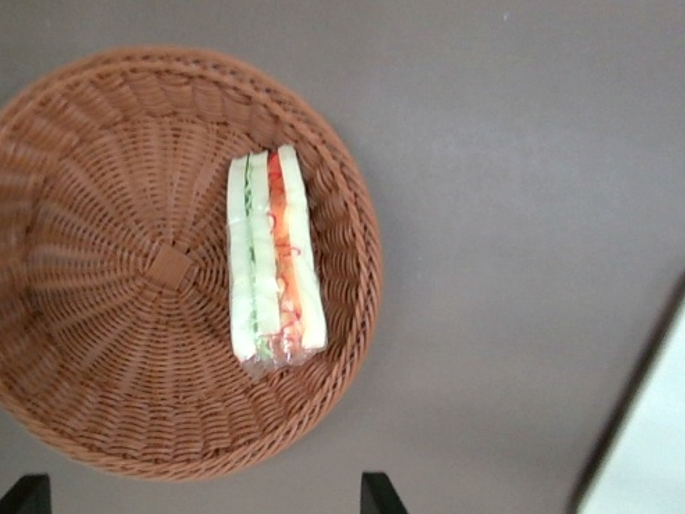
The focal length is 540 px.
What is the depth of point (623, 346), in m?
0.425
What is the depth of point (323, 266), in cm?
39.5
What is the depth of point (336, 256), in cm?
37.8
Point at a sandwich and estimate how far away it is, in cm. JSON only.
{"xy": [275, 261], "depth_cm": 31.3}
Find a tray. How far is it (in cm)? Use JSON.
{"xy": [666, 468], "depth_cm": 43.9}
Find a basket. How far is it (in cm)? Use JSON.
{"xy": [71, 275], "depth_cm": 39.3}
